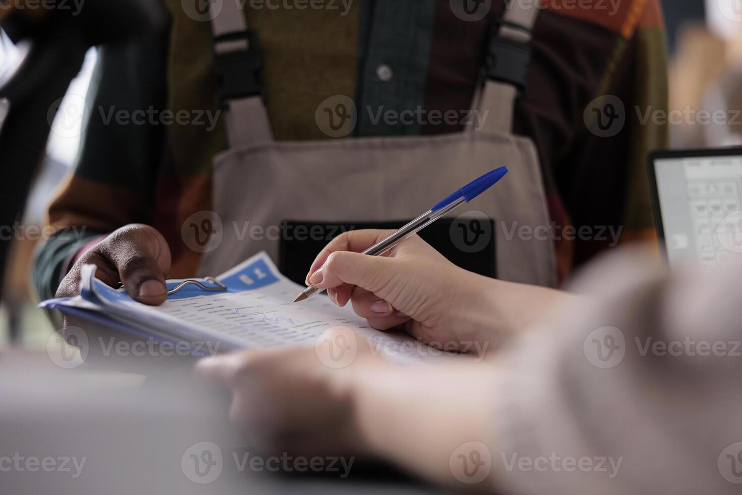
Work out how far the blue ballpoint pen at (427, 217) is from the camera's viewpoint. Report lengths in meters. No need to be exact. approximately 0.46m
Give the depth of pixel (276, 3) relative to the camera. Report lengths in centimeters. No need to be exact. approximately 66cm
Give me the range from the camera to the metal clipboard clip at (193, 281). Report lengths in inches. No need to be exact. approximately 18in
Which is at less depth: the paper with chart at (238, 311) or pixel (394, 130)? the paper with chart at (238, 311)
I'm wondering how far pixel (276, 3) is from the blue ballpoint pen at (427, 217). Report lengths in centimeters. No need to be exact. approximately 30cm
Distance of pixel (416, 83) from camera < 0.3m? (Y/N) N
